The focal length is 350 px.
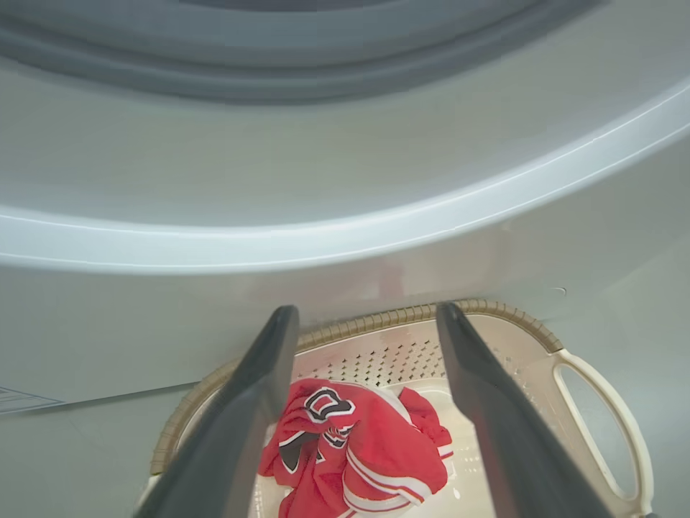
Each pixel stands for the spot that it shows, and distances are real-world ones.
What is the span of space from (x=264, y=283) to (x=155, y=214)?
5.4cm

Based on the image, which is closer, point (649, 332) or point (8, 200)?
point (8, 200)

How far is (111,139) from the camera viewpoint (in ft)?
0.382

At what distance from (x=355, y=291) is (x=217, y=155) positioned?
0.325ft

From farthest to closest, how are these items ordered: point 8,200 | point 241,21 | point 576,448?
point 576,448 → point 8,200 → point 241,21

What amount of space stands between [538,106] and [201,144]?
127 mm

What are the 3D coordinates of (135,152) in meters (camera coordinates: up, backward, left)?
(0.036, -0.122, 0.072)

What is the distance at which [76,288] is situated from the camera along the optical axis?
0.152 m

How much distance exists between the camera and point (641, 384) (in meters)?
0.361

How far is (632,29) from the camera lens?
0.109 meters

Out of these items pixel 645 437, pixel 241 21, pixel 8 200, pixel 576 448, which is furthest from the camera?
pixel 645 437

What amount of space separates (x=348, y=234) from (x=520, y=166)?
0.084 meters

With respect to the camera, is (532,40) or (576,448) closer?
(532,40)

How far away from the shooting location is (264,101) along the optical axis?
0.114 m

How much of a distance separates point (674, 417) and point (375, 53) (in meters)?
0.471

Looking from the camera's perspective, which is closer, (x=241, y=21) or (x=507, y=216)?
(x=241, y=21)

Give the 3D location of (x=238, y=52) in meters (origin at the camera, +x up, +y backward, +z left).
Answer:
(0.057, -0.098, 0.030)

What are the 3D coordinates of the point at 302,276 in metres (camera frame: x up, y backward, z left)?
(-0.009, -0.169, 0.020)

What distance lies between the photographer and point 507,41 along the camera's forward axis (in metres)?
0.108

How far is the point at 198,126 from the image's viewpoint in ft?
0.389

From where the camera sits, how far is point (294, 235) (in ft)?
0.533

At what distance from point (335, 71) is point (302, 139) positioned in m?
0.029

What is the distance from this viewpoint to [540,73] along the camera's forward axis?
120mm
